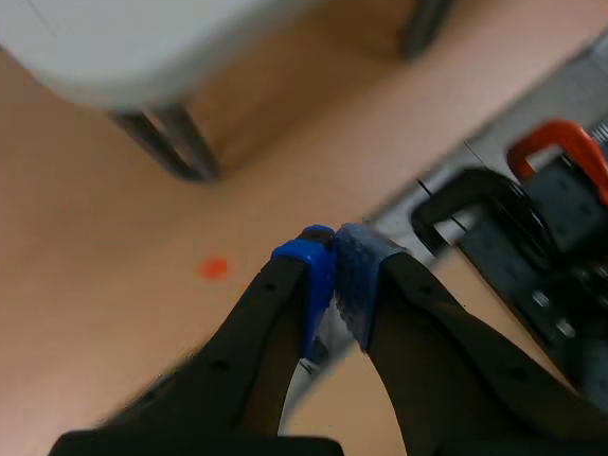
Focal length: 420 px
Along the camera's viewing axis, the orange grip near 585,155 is 0.366 m out.
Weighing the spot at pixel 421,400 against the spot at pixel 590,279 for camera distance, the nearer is the spot at pixel 421,400.
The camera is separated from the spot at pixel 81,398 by 0.369 m.
